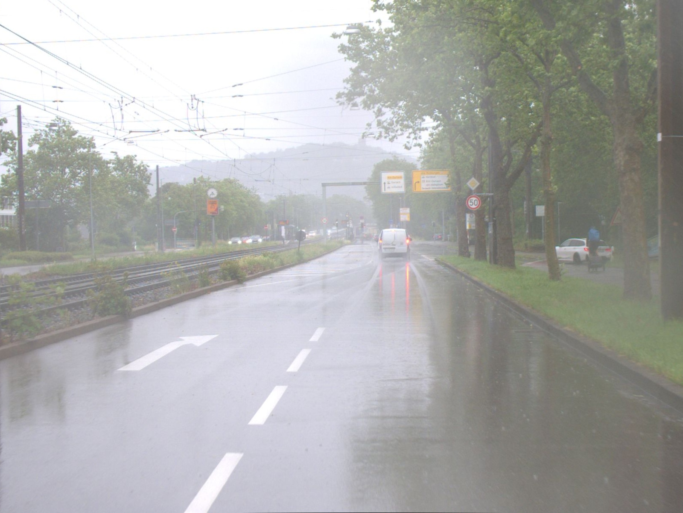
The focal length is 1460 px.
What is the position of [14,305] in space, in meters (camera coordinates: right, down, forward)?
(-4.18, 0.62, 18.80)

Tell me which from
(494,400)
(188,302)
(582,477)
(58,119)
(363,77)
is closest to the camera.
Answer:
(582,477)

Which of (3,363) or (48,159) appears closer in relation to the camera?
(3,363)

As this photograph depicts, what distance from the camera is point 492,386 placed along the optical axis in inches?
2362

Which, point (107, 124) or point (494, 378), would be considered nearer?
point (107, 124)

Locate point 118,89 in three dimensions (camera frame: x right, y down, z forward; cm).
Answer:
(-289, -214, 1895)

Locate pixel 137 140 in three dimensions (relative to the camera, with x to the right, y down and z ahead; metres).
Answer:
(-2.66, -1.51, 19.09)

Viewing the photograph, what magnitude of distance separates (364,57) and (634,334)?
47.4 meters

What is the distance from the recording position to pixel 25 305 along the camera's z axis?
18848 millimetres

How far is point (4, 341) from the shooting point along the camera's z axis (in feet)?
59.6

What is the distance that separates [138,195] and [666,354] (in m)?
7.41

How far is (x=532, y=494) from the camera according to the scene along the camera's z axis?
8.48m

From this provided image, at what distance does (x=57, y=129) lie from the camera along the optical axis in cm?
1878

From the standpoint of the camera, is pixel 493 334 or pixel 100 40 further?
pixel 493 334

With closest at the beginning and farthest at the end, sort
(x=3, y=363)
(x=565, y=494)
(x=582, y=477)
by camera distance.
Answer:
(x=565, y=494), (x=582, y=477), (x=3, y=363)

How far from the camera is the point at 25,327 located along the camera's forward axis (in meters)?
18.6

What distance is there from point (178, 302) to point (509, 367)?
2290cm

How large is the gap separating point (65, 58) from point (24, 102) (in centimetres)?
77

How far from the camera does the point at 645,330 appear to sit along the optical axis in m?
19.1

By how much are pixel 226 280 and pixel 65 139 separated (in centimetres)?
2084

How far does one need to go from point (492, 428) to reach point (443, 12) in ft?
82.2

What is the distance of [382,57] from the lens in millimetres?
62935

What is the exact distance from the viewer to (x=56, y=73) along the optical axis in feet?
61.1
